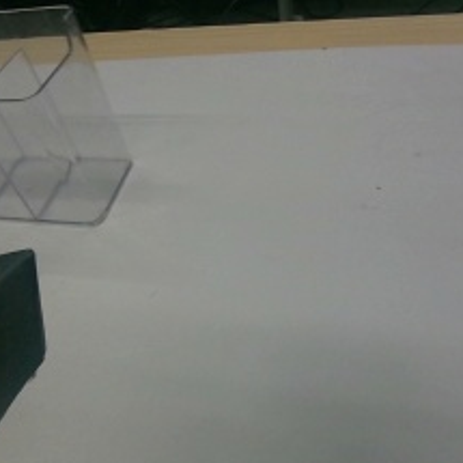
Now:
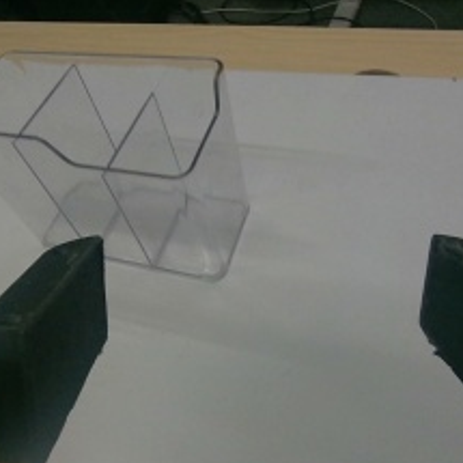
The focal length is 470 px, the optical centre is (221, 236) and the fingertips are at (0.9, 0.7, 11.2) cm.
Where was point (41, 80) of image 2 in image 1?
out of view
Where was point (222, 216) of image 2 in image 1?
[104, 172]
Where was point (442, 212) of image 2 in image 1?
[303, 151]
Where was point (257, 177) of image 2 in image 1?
[143, 140]
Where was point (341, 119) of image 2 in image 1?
[223, 87]
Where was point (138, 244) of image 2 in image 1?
[24, 204]
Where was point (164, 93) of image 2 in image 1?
[33, 48]
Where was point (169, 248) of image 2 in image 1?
[53, 205]
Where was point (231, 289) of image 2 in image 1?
[110, 232]
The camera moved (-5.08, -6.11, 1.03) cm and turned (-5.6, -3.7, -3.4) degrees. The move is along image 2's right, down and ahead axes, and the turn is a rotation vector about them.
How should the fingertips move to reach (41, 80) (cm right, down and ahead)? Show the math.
Same point in image 1: out of view, so can't triangulate
Depth: about 24.8 cm
Right of the camera = (x - centre x) * depth / focal length = (41 - 221) * 24.8 / 470 = -9.5 cm
Down from the camera = (y - centre y) * depth / focal length = (80 - 236) * 24.8 / 470 = -8.2 cm
From the fingertips = (right, down, depth) - fingertips = (-9.5, -8.2, 24.8) - (0.9, 0.7, 11.2) = (-10.4, -8.9, 13.6) cm
Between the fingers? no
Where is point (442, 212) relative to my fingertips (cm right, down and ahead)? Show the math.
Same point in image 1: (303, 151)
Lens distortion: small
With the camera's turn undone = (303, 151) rotated by (5.6, 3.7, 3.4) degrees = (343, 107)
Disparity in y = 107 - 212 = -105 px
Pixels from centre = 107 - 236 = -129 px
Depth = (focal length * move down - pixels from centre * move ahead) / disparity = (470 * (-6.11) - (-129) * 1.03) / (-105) = (-2871.7 - (-132.87)) / (-105) = -2738.83 / (-105) = 26.1 cm
Right of the camera = (x - centre x) * depth / focal length = (442 - 221) * 26.1 / 470 = 12.3 cm
Down from the camera = (y - centre y) * depth / focal length = (212 - 236) * 26.1 / 470 = -1.3 cm
From the fingertips = (right, down, depth) - fingertips = (12.3, -1.3, 26.1) - (0.9, 0.7, 11.2) = (11.4, -2.0, 14.9) cm
Between the fingers? no
